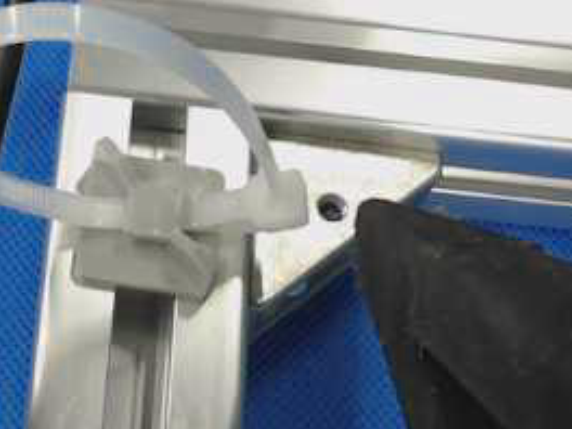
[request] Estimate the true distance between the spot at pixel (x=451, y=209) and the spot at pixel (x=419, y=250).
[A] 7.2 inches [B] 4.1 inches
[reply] B
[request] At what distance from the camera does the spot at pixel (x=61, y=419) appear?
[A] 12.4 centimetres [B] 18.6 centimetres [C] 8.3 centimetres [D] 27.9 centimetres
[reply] B
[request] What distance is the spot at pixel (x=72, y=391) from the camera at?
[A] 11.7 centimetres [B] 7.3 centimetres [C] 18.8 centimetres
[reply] C
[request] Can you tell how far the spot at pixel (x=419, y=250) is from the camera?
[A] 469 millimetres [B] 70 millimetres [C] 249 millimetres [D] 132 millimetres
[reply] D
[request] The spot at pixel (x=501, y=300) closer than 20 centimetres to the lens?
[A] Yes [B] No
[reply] A
